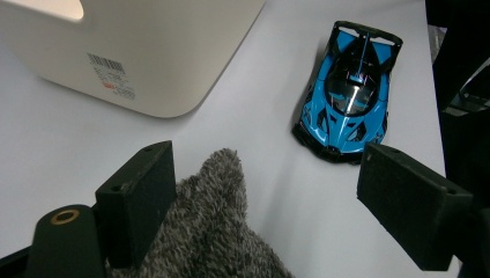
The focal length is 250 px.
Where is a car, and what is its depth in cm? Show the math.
Location: (342, 122)
Edge pixels: (312, 80), (386, 107)
Span in the image = sqrt((386 - 312)^2 + (107 - 80)^2) = 79 px
Real span: about 6.4 cm
Depth = focal length * real span / span in the image = 250 * 6.4 / 79 = 20.3 cm
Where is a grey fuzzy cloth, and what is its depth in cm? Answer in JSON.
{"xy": [206, 246], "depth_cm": 11.9}
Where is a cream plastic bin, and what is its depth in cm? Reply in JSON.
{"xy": [140, 52], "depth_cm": 14.2}
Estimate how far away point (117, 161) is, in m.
0.189
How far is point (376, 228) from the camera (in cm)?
17.4
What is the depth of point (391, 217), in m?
0.083
